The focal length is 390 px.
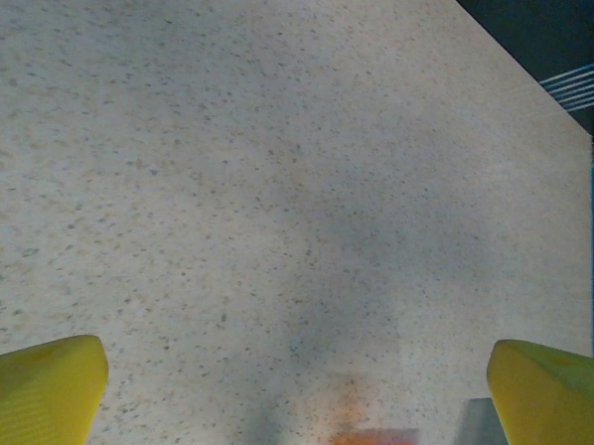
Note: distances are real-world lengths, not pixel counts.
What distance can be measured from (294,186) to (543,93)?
0.538 m

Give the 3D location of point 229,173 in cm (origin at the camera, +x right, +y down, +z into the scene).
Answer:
(-4.7, -3.5, 27.1)

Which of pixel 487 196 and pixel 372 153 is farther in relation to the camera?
pixel 487 196

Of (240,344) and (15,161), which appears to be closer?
(15,161)

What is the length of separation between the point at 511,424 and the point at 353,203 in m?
0.265

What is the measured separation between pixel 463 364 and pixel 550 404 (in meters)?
0.402

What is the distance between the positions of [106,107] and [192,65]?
2.61 inches

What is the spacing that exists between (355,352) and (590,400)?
279 mm

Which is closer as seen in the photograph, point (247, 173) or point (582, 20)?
point (247, 173)

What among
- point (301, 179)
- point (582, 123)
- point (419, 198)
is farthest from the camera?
point (582, 123)

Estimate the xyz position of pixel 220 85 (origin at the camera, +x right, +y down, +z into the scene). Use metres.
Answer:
(-0.054, -0.096, 0.270)

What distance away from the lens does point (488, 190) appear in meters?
0.488

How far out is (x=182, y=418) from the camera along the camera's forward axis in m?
0.240

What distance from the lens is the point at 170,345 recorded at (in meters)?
0.238

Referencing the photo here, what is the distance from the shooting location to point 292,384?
29.2cm

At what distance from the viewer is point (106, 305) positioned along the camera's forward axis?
0.218 meters

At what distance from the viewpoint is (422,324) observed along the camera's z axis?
391mm

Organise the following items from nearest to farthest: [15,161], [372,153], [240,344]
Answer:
[15,161] → [240,344] → [372,153]

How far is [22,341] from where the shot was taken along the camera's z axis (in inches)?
7.61

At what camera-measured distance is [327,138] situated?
32.9 cm

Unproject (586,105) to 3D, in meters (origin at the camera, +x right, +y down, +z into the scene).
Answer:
(0.488, -0.197, 0.651)

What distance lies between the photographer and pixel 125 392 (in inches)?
8.70

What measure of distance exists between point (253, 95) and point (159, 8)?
8.3 cm
